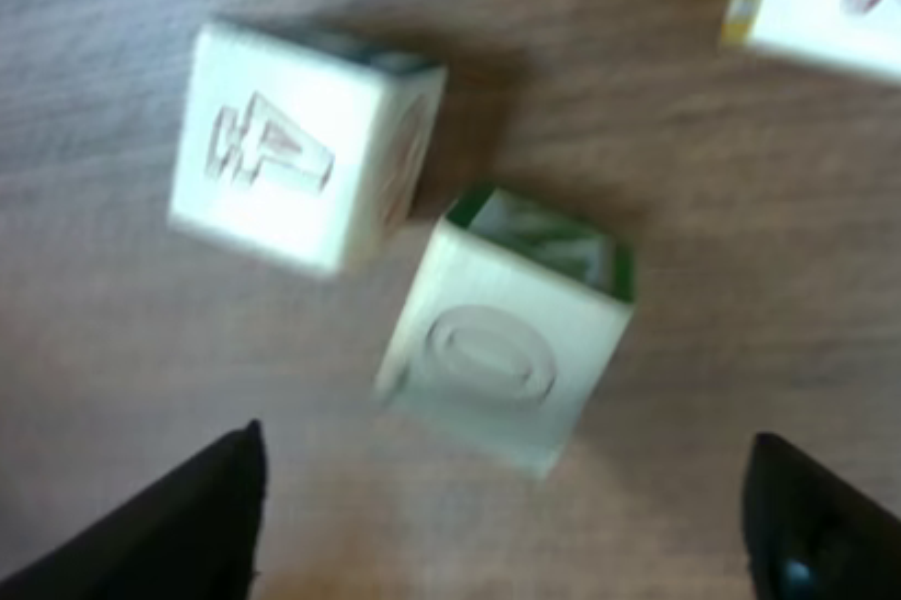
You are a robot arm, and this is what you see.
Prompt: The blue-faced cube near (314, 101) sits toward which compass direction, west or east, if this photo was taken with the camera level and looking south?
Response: east

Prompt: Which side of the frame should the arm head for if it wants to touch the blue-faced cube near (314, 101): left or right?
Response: left

